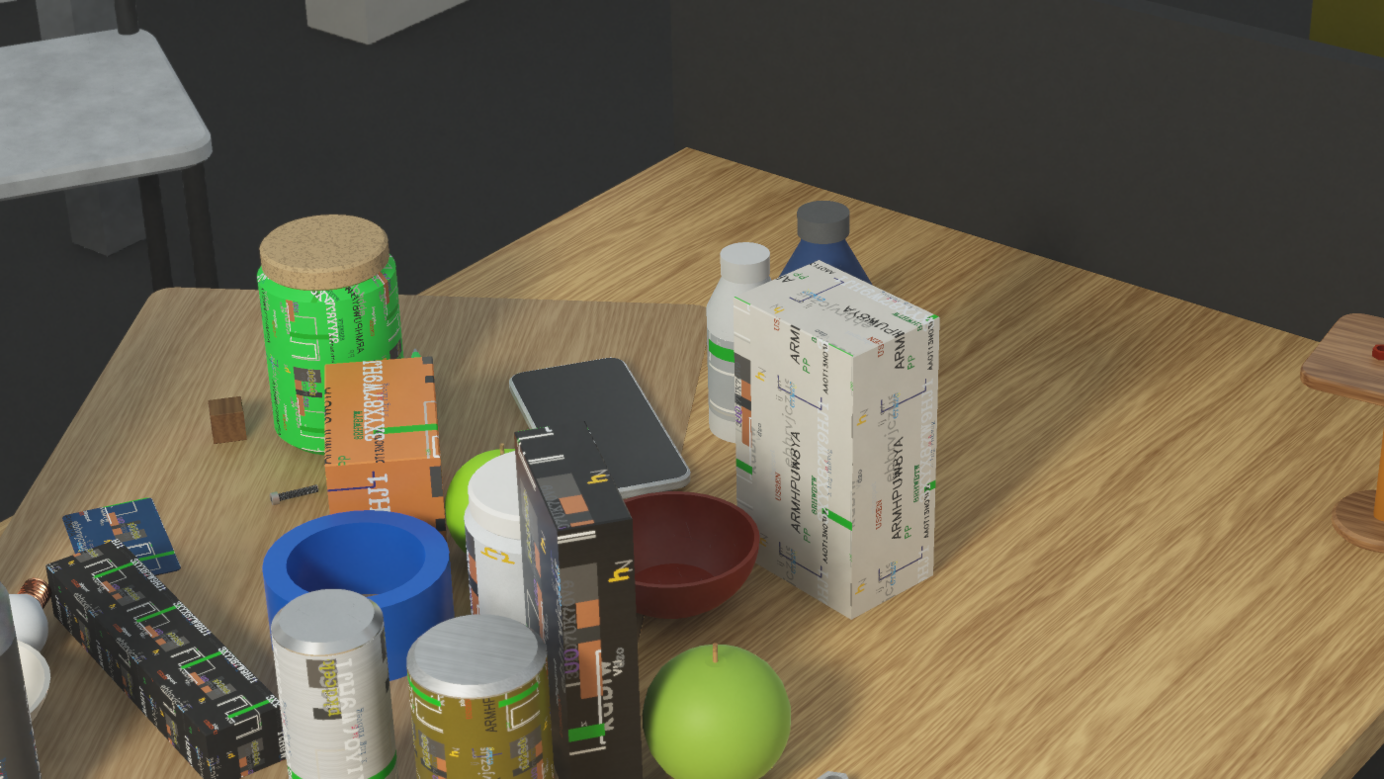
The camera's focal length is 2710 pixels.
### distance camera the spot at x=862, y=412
1.44 metres.

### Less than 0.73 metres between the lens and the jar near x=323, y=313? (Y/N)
N.

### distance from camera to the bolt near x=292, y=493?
1.62 metres.

